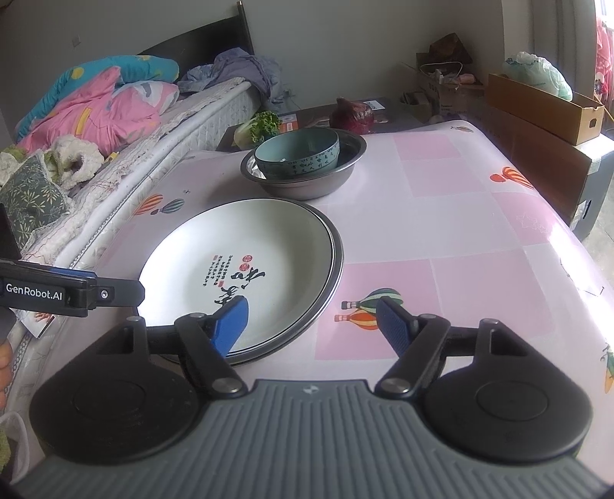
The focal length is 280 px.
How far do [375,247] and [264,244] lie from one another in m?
0.112

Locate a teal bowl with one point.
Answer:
(297, 153)

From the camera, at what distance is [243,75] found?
1.329 m

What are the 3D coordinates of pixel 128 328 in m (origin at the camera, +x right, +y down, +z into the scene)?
(-0.058, 0.030, 0.074)

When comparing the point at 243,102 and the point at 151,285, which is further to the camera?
the point at 243,102

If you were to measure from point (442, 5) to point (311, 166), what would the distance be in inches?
72.64

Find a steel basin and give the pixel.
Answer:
(307, 180)

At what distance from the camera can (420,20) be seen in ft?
4.422

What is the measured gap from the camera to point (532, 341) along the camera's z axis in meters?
0.165

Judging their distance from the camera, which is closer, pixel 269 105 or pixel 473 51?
pixel 473 51

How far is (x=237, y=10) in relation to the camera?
1394mm

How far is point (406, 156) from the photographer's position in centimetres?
41.8

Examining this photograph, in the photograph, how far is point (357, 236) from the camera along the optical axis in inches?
11.80

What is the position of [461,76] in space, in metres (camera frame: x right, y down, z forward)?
(0.819, -0.855, 1.235)

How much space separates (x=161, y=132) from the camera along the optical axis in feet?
2.259

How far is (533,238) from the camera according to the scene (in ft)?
0.794

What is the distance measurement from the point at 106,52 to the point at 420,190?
2.494 meters

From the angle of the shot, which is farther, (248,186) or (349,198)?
(248,186)

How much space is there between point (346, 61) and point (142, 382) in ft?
6.373
